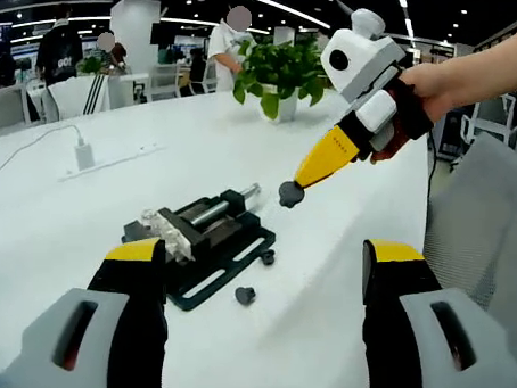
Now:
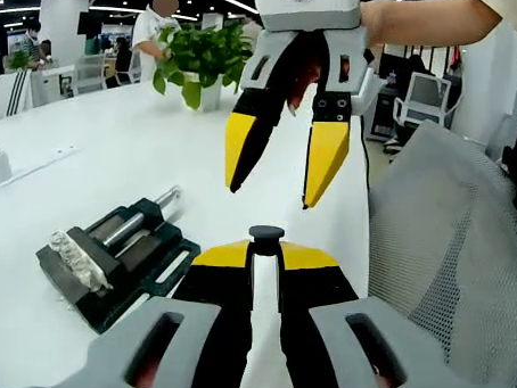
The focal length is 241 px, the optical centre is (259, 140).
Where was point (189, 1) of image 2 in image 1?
[260, 15]
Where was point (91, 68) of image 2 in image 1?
[165, 77]
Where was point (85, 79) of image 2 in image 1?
[159, 86]
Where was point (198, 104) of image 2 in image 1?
[276, 114]
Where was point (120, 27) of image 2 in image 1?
[192, 39]
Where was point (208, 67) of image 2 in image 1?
[286, 80]
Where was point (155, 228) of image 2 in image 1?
[237, 215]
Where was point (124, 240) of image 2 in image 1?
[209, 223]
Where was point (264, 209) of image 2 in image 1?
[333, 209]
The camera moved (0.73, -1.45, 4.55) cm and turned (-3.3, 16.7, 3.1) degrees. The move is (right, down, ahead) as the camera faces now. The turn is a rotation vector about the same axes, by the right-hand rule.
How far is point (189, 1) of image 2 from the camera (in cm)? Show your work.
Match in image 1: (260, 15)
Lens distortion: too large to triangulate
Estimated depth ~ 500.0 cm
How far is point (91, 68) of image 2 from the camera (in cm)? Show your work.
Match in image 1: (165, 77)
Lens distortion: too large to triangulate
Estimated depth ~ 241.0 cm
